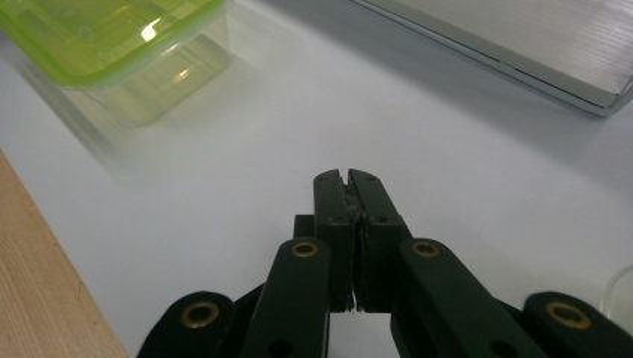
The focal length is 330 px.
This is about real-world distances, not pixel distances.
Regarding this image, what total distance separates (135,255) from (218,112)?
9.6 centimetres

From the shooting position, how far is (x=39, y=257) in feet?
0.60

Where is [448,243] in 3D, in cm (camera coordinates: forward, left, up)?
(15.1, -6.2, -3.0)

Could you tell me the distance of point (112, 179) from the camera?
0.19 metres

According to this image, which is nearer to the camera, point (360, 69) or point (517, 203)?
point (517, 203)

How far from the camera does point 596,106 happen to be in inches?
6.84

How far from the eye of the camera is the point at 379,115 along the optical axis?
7.56 inches

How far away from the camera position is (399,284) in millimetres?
73

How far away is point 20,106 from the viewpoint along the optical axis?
0.732 feet

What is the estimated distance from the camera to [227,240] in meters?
0.16

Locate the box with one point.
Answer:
[112,38]

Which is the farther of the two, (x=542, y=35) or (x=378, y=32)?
(x=378, y=32)

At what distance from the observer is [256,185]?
0.18 meters

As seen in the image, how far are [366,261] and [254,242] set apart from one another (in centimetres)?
9.3

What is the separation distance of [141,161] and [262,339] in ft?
0.58

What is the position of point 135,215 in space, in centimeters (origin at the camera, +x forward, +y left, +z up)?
(17.5, 9.8, -2.0)

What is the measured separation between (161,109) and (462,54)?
199mm

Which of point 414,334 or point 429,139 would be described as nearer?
point 414,334
